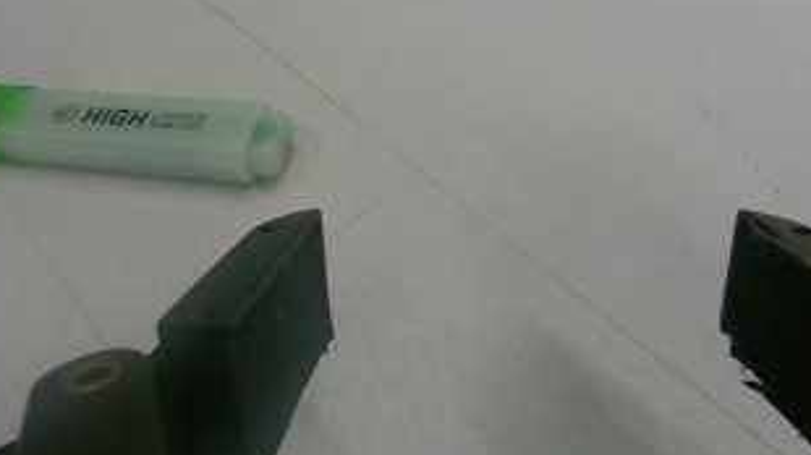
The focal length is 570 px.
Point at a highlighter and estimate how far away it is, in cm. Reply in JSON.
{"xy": [105, 137], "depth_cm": 16.0}
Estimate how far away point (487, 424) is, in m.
0.129
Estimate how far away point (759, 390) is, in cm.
13.4
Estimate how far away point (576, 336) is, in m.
0.142
